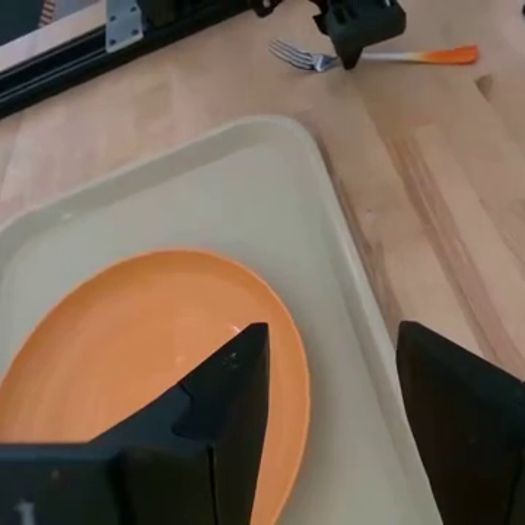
Question: Which direction, right or left, gets the plate seen at (140,323) over to the tray seen at (231,197)?
Answer: right

Question: Would the gripper's fingertips be short of the tray seen at (231,197) after a 8 inches push forward? (Y/N)
Answer: Y

Question: For reaching the tray seen at (231,197), does the plate seen at (140,323) go up or down in the picture?
Answer: up

